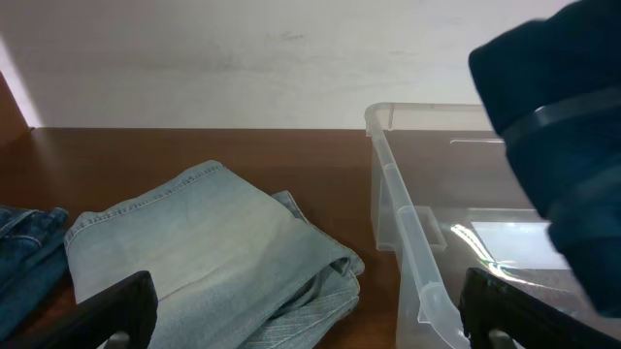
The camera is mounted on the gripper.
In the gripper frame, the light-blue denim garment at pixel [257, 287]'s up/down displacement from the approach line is 11.5 cm down.
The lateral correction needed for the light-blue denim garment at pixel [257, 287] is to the left.
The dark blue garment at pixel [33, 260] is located 31.2 cm from the end effector's fingertips.
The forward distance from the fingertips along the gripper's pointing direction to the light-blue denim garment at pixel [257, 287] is 11.1 cm.
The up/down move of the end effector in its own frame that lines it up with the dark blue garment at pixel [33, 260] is 11.9 cm down.
